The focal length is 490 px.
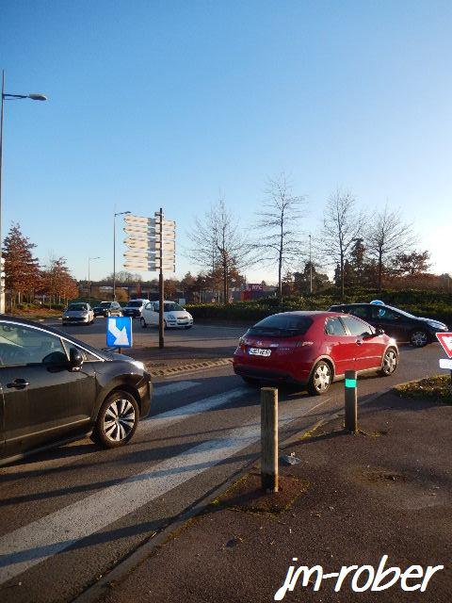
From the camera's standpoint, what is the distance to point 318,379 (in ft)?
28.6

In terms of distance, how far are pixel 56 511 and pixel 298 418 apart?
3934 millimetres

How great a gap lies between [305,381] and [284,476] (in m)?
3.76

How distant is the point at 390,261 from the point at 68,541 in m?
34.8

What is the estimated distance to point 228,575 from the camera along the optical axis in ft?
10.2

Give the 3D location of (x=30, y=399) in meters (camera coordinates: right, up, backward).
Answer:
(-1.89, -0.95, -4.71)

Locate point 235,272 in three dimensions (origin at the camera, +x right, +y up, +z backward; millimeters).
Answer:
(772, 2243, -38094)

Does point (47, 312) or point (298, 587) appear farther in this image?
point (47, 312)

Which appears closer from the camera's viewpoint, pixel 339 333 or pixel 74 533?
pixel 74 533

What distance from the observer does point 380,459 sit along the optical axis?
5.31 meters

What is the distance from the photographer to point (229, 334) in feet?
79.3

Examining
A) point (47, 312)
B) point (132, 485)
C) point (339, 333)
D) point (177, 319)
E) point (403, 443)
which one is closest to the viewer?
point (132, 485)

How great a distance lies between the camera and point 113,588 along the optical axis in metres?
2.98

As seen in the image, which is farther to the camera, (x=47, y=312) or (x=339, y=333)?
(x=47, y=312)

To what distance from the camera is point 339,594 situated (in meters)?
2.96

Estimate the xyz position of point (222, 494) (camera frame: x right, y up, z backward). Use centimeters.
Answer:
(-3, -172, -434)

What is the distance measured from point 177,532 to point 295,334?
17.4 feet

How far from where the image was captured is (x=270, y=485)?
14.3ft

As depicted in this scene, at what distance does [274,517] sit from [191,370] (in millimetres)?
8068

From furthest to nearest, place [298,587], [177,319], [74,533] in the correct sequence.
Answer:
[177,319]
[74,533]
[298,587]

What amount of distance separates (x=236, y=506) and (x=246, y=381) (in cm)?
564

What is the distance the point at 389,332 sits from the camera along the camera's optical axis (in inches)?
696

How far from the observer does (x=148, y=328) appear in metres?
27.8
